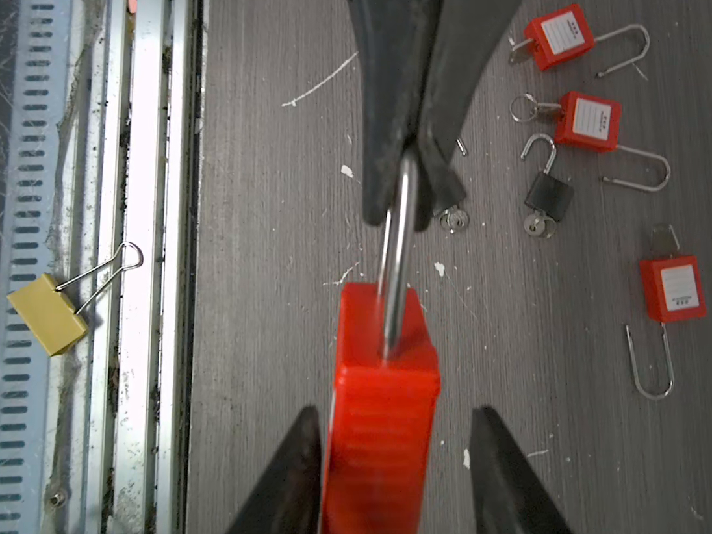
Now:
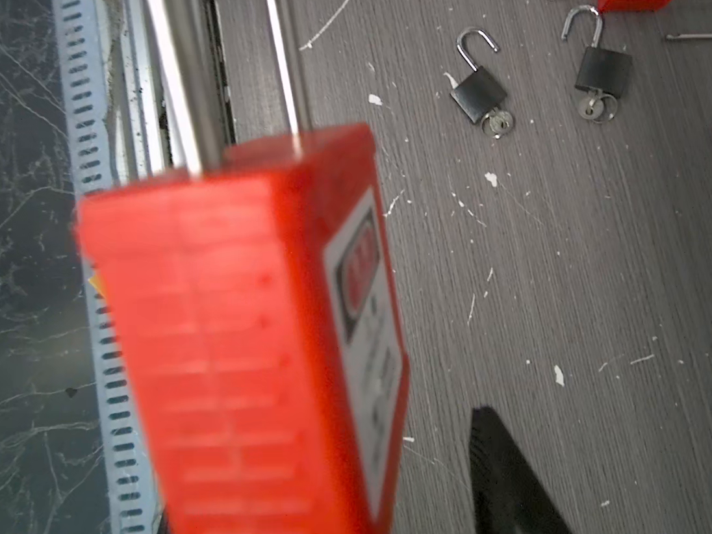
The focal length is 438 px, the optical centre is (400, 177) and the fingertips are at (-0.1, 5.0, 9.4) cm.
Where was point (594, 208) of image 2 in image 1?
[521, 312]
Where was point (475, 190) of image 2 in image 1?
[424, 276]
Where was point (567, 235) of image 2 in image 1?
[495, 332]
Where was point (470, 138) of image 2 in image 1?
[427, 227]
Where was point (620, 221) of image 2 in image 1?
[540, 328]
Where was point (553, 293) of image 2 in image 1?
[474, 382]
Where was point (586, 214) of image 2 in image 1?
[514, 316]
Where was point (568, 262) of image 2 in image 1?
[491, 357]
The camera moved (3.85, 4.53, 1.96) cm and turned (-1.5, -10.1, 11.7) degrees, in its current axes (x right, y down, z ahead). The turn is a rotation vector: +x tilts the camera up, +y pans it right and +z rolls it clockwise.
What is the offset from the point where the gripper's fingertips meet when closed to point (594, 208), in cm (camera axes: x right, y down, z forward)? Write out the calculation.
In image 1: (521, 312)
Lens distortion: small, but non-square pixels can throw off triangulation
Depth ~ 31.4 cm
Right of the camera ~ 14.0 cm
Down from the camera ~ 2.1 cm
Offset = (right, down, depth) - fingertips = (14.0, 2.1, 31.4) - (-0.1, 5.0, 9.4) = (14.1, -2.9, 22.0) cm
If I closed now, would that point be between the fingertips? no
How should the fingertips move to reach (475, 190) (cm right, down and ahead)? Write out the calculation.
In image 1: (424, 276)
Lens distortion: small, but non-square pixels can throw off triangulation
Depth ~ 32.5 cm
Right of the camera = (x - centre x) * depth / focal length = (475 - 400) * 32.5 / 438 = 5.6 cm
Down from the camera = (y - centre y) * depth / focal length = (190 - 177) * 32.5 / 438 = 1.0 cm
Offset = (right, down, depth) - fingertips = (5.6, 1.0, 32.5) - (-0.1, 5.0, 9.4) = (5.7, -4.0, 23.1) cm
If I closed now, would that point be between the fingertips? no
